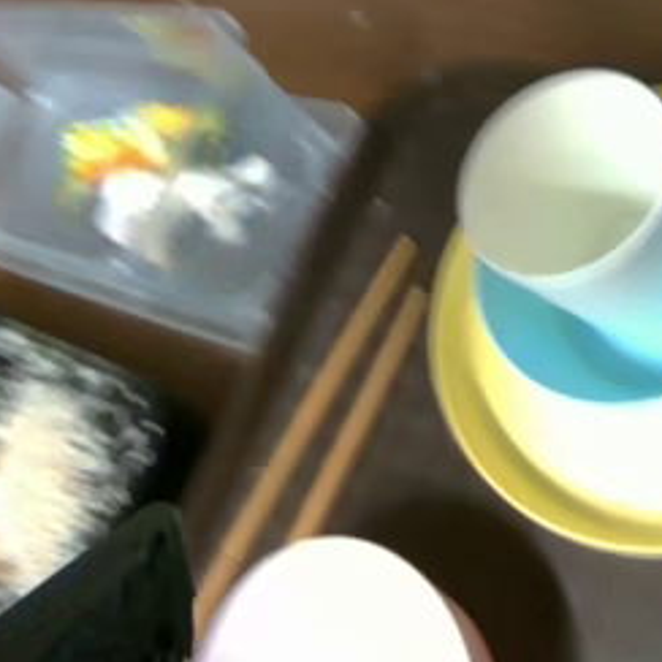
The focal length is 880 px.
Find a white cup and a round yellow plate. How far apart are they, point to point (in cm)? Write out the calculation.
White cup: pixel (571, 193), depth ≈ 29.1 cm
Round yellow plate: pixel (619, 476), depth ≈ 32.7 cm
Difference across the image ≈ 10.5 cm
Depth difference = 32.7 − 29.1 = 3.6 cm
Distance = √(difference across the image² + depth difference²) = √(10.5² + 3.6²) = 11.1 cm
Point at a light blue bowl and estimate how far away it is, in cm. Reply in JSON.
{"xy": [595, 367], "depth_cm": 32.7}
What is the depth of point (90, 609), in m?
0.068
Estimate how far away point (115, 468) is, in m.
0.460
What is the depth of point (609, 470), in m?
0.329
